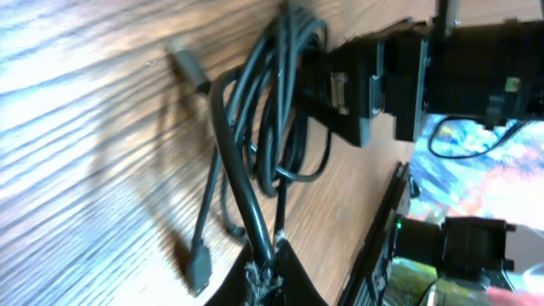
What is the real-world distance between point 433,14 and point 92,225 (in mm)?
778

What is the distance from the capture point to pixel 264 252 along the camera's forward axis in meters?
0.08

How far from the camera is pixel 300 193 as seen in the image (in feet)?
0.84

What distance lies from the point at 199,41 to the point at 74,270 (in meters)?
0.13

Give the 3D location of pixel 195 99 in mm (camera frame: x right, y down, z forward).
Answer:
(-44, -31, 159)

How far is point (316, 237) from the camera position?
293 mm

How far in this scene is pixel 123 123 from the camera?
129 millimetres

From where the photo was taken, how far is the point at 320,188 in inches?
11.40

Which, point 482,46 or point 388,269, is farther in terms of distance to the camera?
point 388,269

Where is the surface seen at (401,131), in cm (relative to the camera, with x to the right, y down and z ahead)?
(8.0, -1.4, 17.1)

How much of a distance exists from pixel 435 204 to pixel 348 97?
1067mm

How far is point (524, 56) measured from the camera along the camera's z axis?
0.14 m

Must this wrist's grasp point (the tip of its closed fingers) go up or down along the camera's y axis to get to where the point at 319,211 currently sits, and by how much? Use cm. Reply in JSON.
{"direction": "down", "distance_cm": 2.7}

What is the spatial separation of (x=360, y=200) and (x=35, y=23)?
373 millimetres

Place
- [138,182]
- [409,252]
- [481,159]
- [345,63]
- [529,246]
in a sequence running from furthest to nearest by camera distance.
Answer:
[481,159]
[409,252]
[529,246]
[345,63]
[138,182]

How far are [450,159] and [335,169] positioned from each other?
0.79m

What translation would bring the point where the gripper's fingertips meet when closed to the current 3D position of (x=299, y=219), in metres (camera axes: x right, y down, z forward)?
(0.026, 0.029, 0.167)

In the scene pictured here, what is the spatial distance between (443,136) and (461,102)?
838 mm

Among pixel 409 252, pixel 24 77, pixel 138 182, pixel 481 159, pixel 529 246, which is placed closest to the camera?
pixel 24 77

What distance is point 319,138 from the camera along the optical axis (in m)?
0.28

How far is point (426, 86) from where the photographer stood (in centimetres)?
17.3

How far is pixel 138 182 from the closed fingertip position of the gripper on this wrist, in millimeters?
81

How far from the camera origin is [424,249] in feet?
1.24

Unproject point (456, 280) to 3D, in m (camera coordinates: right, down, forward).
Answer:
(0.226, 0.156, 0.336)

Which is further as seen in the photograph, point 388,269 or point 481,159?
point 481,159

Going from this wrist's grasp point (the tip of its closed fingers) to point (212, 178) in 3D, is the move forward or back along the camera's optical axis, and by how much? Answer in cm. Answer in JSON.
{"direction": "forward", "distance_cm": 6.2}

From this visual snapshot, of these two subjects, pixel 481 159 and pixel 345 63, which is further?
pixel 481 159
